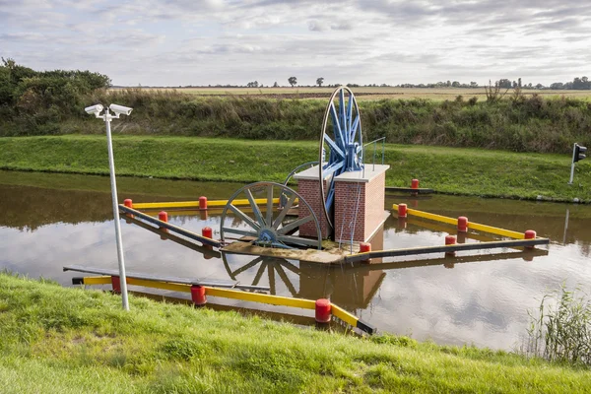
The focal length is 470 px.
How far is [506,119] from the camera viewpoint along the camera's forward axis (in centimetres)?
2356

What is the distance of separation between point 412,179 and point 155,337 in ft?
48.3

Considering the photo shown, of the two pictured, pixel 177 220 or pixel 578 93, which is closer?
pixel 177 220

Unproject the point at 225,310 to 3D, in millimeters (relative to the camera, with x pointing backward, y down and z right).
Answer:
(-8578, 2086, -1291)

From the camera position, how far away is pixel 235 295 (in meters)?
8.73

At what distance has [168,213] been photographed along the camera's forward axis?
15961 millimetres

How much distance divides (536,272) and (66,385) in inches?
372

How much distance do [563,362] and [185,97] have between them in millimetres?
29768

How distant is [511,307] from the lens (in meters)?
8.56

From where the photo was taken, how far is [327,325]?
26.0ft

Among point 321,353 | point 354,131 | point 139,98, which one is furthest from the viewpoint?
point 139,98

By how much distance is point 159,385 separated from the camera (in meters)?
4.73

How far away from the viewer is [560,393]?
14.9 feet

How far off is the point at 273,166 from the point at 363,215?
417 inches

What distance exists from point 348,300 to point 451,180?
1157 centimetres

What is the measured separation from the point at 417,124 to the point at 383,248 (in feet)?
49.3

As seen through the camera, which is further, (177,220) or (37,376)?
(177,220)

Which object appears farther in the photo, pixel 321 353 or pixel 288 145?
pixel 288 145

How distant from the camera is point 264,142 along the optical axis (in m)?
25.7

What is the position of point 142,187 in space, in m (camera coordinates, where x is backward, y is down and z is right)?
(-20.06, -0.40, -6.57)

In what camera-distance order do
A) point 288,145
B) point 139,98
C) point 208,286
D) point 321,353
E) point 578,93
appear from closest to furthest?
1. point 321,353
2. point 208,286
3. point 288,145
4. point 139,98
5. point 578,93

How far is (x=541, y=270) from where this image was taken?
34.0 ft

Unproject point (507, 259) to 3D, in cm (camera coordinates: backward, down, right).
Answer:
(-1113, 149, 505)
